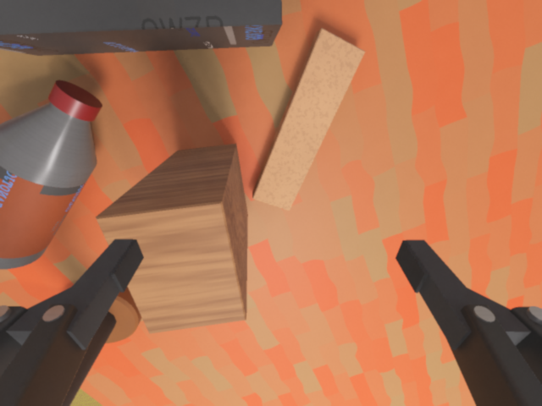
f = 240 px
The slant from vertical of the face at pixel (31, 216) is 50°.
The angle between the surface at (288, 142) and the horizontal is 0°.
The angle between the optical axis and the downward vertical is 25°.
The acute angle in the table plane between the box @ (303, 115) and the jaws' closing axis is 68°.
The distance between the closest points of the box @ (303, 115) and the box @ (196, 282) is 0.8 cm.
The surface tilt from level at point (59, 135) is 38°.
